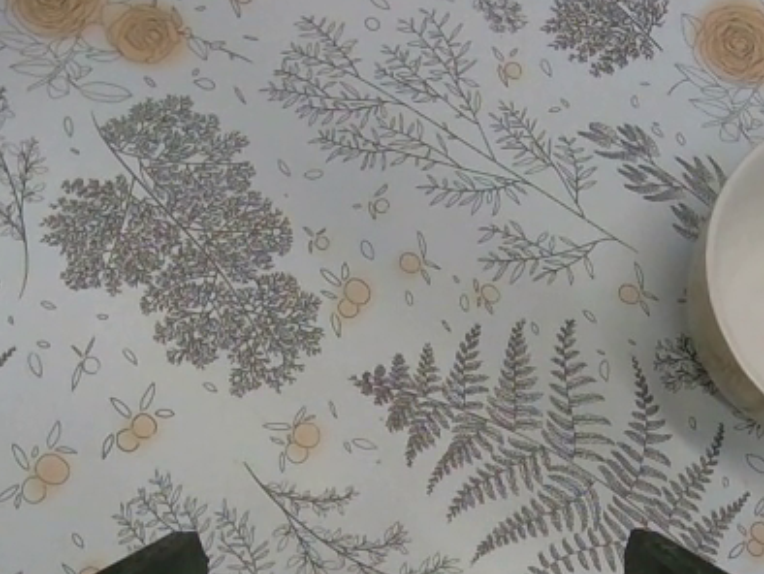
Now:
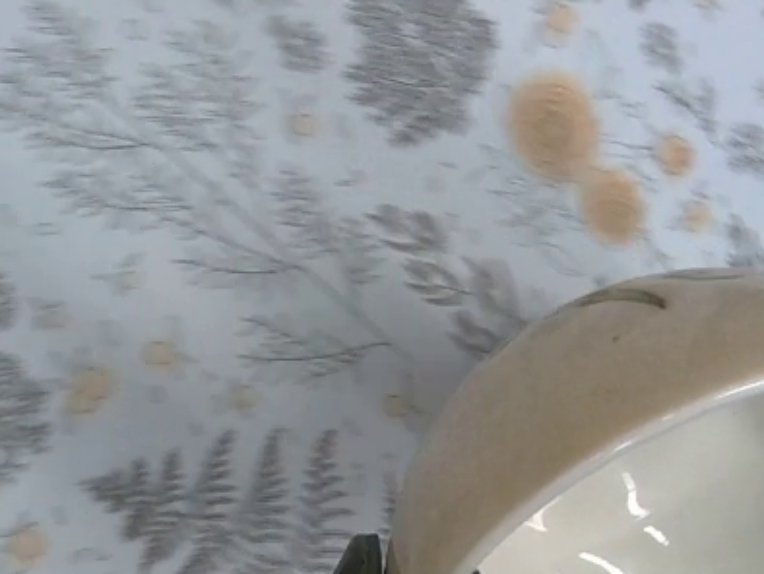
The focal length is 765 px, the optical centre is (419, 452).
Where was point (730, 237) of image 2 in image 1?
out of view
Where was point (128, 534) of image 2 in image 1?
[394, 424]
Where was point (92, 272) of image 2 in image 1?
[350, 203]
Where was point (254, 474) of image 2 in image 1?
[504, 364]
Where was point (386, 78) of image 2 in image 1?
[578, 26]
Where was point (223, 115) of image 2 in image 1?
[446, 72]
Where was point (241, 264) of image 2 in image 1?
[472, 184]
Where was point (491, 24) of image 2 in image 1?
out of view
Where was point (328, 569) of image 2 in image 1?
[585, 454]
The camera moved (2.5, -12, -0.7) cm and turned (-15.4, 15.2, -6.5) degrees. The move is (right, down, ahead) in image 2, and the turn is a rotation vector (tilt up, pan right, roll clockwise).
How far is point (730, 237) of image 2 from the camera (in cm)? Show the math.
In image 1: out of view, so can't triangulate
Estimated depth ≈ 33.4 cm
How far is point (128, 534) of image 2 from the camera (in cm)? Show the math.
In image 1: (394, 424)
Lens distortion: small
Corrected for the turn = (394, 424) rotated by (15.4, -15.2, 6.5) degrees = (193, 188)
Parallax in y = 188 − 534 = -346 px
Pixels from centre = 188 − 452 = -264 px
Depth = (focal length × move down − pixels from centre × move ahead) ÷ parallax = (765 × (-12) − (-264) × (-0.7)) ÷ (-346) = (-9180 − 184.8) ÷ (-346) = -9364.8 ÷ (-346) = 27.1 cm
